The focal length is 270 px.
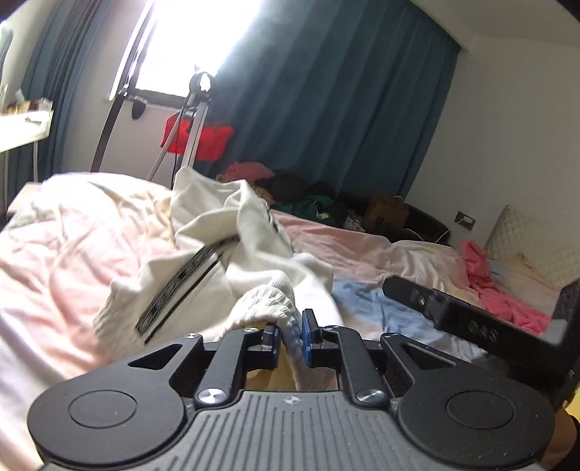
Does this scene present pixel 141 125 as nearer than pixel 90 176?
No

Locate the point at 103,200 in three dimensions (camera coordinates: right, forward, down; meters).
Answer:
(-0.424, 0.486, -0.115)

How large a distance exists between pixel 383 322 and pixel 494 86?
231.8 cm

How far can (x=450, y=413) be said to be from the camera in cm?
4.7

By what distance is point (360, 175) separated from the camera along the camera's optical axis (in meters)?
2.06

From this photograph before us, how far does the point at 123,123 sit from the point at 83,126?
332 millimetres

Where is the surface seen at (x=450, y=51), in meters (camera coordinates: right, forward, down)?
(1.511, 1.708, -1.914)

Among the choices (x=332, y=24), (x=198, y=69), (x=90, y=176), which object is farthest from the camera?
(x=332, y=24)

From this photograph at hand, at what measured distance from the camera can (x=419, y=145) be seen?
2.08 metres

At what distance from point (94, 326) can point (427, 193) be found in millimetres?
2377

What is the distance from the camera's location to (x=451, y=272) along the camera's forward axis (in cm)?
96.1

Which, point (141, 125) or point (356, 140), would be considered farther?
point (356, 140)

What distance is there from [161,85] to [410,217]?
6.989 feet

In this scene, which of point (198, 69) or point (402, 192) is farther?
point (402, 192)

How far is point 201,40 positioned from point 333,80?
1.02 meters

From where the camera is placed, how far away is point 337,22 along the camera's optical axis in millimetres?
1441

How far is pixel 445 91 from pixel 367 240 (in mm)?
2119

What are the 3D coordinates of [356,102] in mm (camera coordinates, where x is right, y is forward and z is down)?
(481, 1788, -1131)

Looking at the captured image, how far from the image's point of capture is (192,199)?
58.2 centimetres

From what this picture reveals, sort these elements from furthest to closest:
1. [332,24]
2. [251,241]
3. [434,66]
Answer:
[434,66]
[332,24]
[251,241]

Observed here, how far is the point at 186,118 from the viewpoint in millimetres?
1162

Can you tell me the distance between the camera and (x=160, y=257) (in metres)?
0.32

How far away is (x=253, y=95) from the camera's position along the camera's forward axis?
1582 mm
